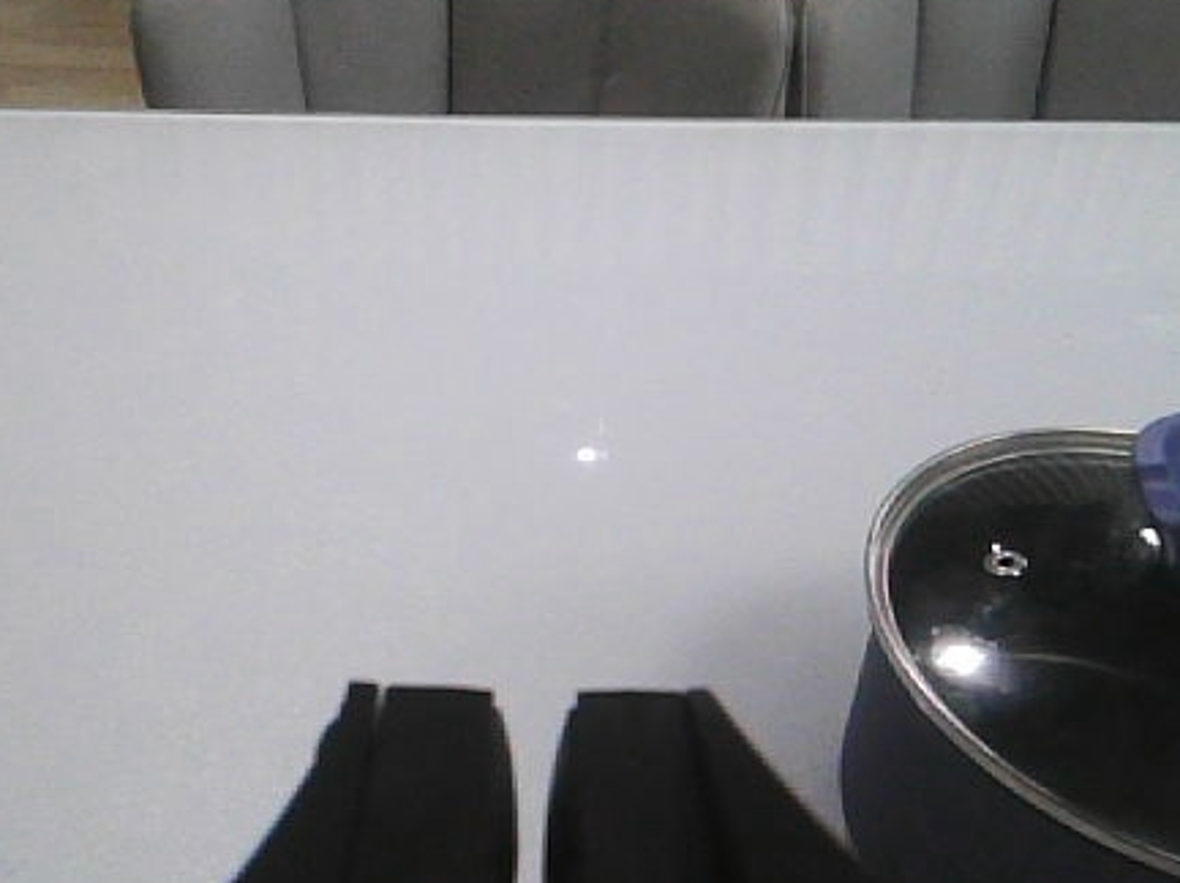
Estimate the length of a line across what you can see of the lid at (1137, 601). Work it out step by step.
True size ≈ 10.5 cm
Opposite edges: (1137, 437), (1137, 857)
Size in the image = 857 - 437 = 420 px
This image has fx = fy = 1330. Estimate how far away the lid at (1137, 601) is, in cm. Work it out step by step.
Distance from the camera = focal length × true size / size in the image = 1330 × 10.5 / 420 = 33.2 cm
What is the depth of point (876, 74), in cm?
106.5
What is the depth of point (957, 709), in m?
0.33
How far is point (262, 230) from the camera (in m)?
0.70
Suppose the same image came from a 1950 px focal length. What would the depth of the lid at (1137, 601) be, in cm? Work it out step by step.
Distance from the camera = focal length × true size / size in the image = 1950 × 10.5 / 420 = 48.8 cm
